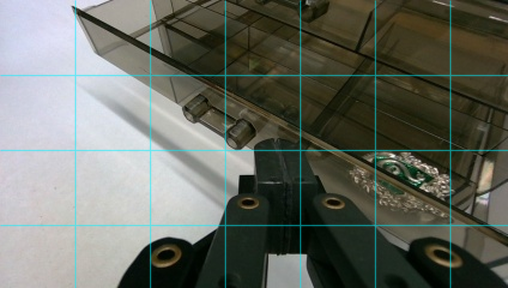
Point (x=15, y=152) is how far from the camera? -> 16.3cm
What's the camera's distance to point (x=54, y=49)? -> 23.4cm
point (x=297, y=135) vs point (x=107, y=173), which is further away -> point (x=107, y=173)
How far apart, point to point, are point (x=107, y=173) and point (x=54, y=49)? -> 15.8cm
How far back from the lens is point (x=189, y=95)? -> 12.1cm
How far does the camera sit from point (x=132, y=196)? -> 14.8cm
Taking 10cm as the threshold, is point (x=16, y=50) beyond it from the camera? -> yes
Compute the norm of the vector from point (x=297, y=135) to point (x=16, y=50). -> 28.0cm
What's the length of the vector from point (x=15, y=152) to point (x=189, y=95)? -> 13.1cm
